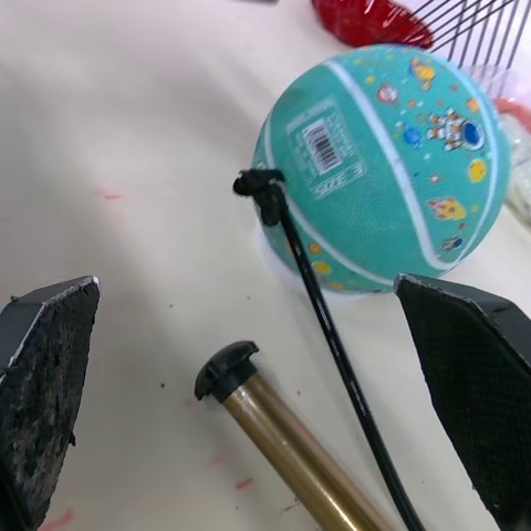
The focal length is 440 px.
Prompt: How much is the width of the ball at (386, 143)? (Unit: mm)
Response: around 127 mm

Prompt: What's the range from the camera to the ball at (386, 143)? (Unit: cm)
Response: around 23.7 cm

